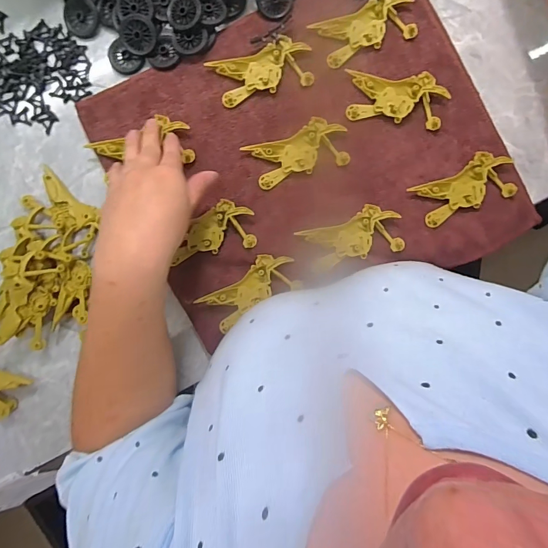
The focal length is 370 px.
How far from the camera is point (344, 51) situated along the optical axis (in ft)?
1.228

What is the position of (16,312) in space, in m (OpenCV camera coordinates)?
(-0.256, 0.038, 0.376)

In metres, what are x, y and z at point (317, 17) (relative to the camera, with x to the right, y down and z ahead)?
(0.046, -0.267, 0.371)

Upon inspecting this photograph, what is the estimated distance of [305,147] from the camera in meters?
0.381

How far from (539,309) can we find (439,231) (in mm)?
142

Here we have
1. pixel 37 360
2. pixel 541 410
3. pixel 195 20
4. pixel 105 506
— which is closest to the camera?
pixel 541 410

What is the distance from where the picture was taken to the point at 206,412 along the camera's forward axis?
0.294 metres

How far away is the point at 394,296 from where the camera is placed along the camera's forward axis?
1.020 ft

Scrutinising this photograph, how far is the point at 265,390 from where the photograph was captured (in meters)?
0.270

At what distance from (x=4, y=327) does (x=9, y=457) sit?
159 millimetres

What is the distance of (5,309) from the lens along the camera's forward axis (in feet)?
1.268

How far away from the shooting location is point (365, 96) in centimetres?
37.7

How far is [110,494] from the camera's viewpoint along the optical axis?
10.65 inches

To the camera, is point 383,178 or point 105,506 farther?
point 383,178

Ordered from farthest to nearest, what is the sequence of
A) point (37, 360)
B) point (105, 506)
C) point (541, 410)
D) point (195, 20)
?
point (37, 360) > point (195, 20) > point (105, 506) > point (541, 410)

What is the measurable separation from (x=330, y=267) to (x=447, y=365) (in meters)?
0.160

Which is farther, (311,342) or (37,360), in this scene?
(37,360)

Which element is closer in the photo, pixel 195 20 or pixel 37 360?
pixel 195 20

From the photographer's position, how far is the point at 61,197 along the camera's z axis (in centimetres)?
39.4

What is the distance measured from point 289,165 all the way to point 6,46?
0.334 m

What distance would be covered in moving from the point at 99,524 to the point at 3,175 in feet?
1.169

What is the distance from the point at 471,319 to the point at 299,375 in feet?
0.439

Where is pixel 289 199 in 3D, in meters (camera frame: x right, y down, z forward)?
(0.017, -0.079, 0.392)
